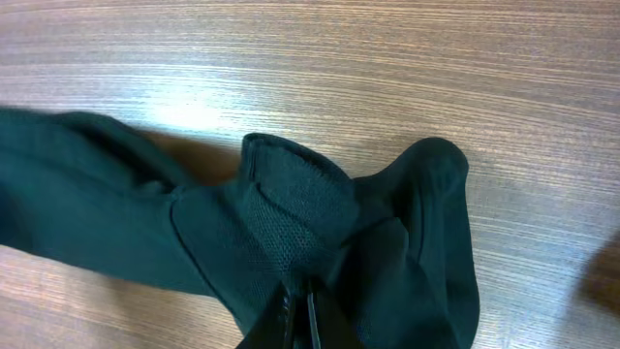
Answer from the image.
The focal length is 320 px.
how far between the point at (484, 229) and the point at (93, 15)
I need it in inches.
18.2 in
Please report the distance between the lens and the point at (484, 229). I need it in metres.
0.253 m
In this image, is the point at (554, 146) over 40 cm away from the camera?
No
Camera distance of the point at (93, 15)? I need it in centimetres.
35.7 cm
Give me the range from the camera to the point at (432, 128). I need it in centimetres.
26.5 cm
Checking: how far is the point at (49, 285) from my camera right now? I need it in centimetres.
35.9 cm
